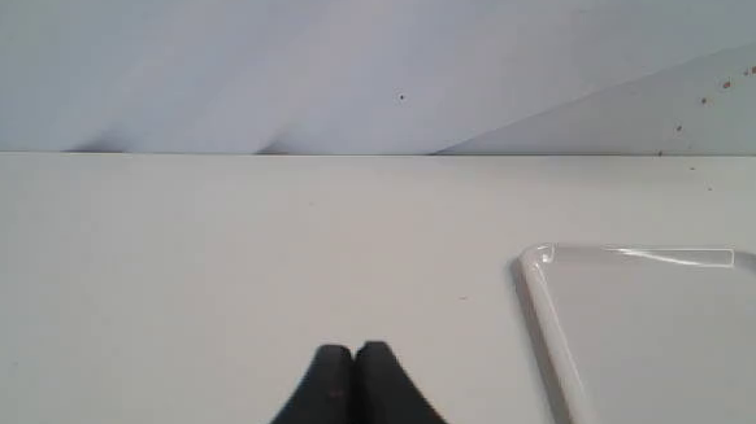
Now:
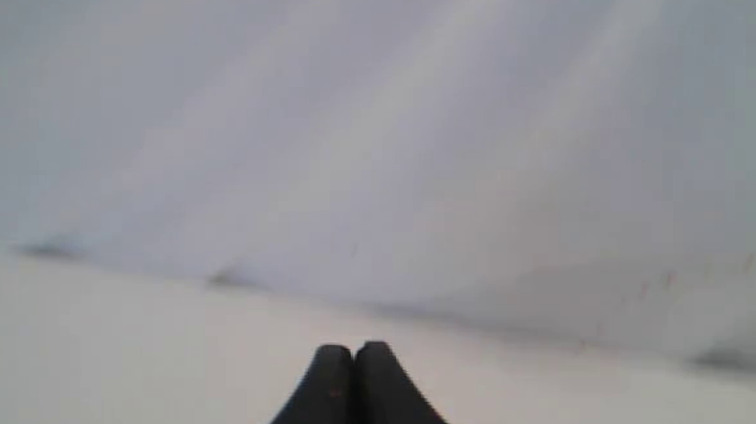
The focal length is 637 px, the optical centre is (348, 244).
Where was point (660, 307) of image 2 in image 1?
[739, 115]
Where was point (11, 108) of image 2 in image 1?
out of view
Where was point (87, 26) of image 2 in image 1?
out of view
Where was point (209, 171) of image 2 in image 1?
[233, 37]
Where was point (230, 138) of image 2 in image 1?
out of view
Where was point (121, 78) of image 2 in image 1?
out of view
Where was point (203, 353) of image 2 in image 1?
[257, 225]
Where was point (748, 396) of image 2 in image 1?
out of view
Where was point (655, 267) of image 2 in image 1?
[732, 70]
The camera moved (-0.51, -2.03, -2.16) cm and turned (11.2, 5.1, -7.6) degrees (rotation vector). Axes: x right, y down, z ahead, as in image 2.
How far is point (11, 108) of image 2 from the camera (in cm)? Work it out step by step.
In image 1: out of view, so can't triangulate
Depth ~ 66.6 cm
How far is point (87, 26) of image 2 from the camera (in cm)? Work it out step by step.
In image 1: out of view, so can't triangulate
Depth ~ 63.5 cm
